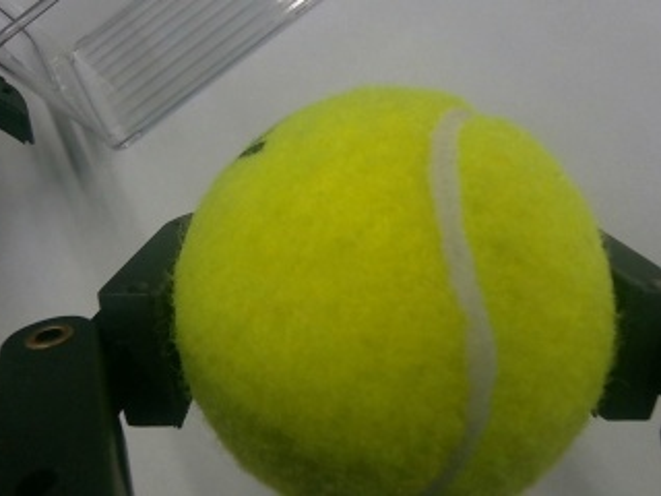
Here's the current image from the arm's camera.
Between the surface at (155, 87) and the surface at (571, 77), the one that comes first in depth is the surface at (571, 77).
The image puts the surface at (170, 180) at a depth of 9 inches.
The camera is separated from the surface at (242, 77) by 9 inches.
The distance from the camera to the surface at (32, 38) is 9 inches.
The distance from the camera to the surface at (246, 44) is 9 inches.
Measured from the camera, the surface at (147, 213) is 9 inches away.
